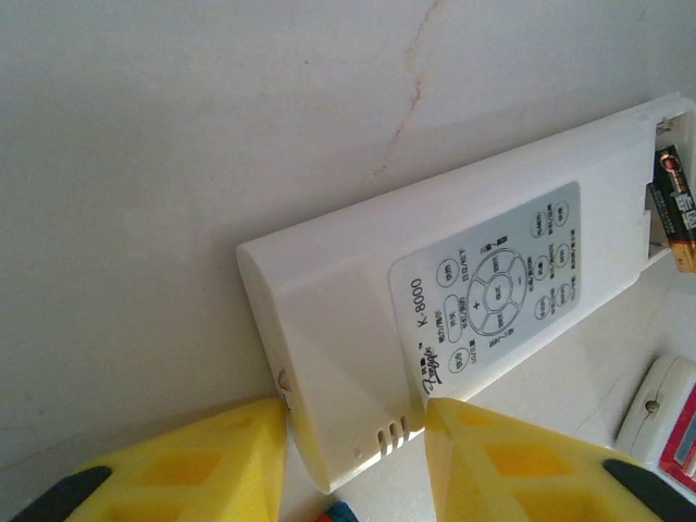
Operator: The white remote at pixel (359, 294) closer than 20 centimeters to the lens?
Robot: Yes
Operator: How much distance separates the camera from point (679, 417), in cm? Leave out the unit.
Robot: 18
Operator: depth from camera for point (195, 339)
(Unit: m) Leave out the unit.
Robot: 0.08
